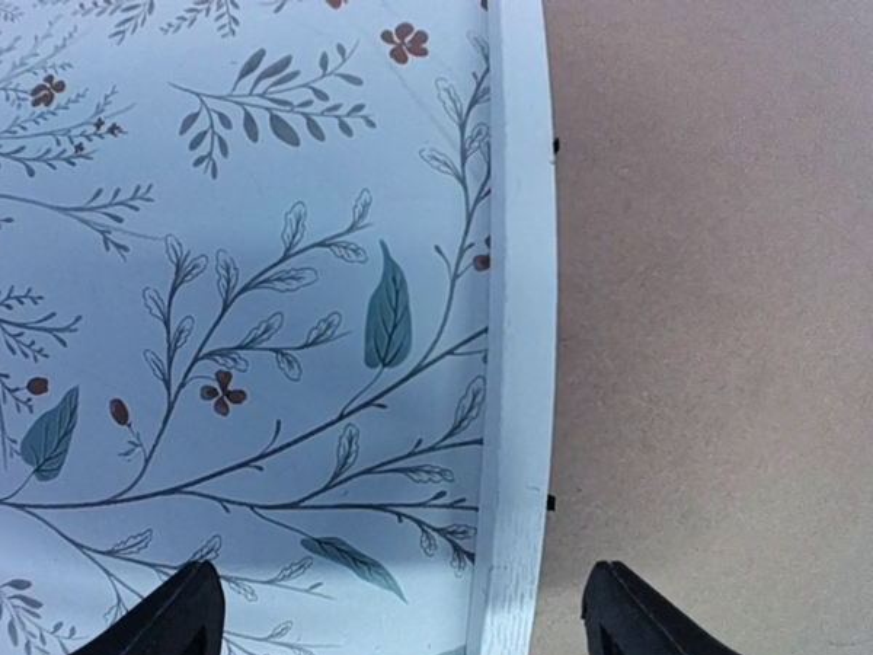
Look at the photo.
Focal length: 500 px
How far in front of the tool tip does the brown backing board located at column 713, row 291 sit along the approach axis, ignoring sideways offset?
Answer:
7.0 cm
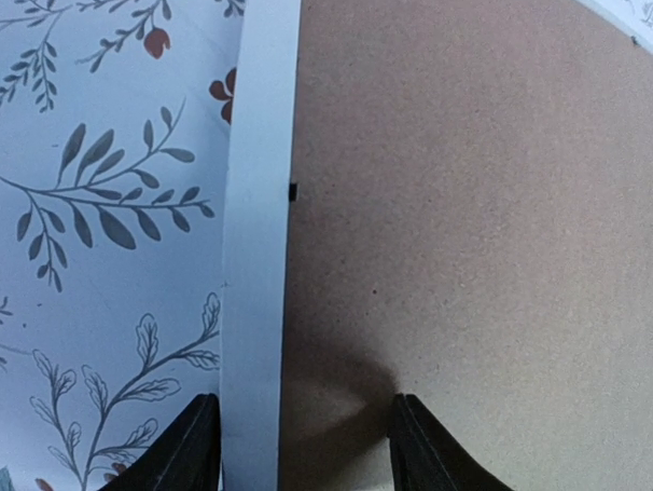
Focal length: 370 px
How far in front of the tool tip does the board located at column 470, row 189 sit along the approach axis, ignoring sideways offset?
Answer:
3.5 cm
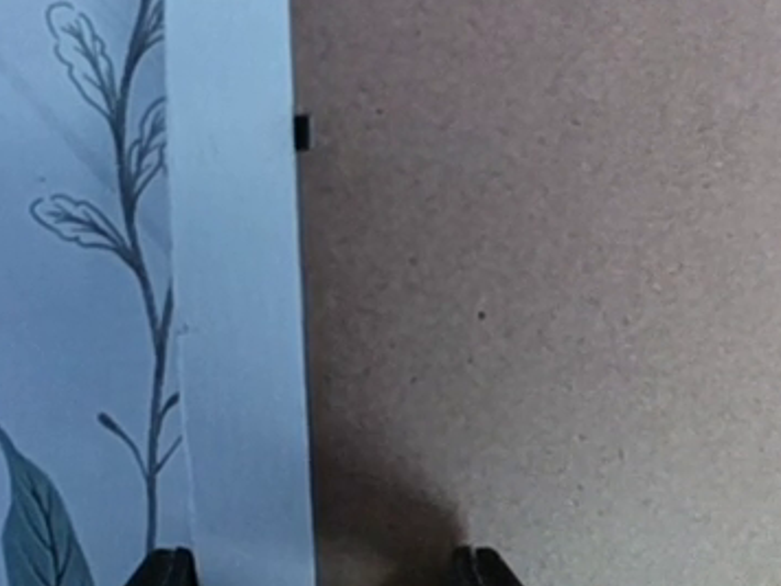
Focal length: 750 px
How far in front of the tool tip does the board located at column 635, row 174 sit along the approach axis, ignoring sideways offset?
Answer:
3.5 cm
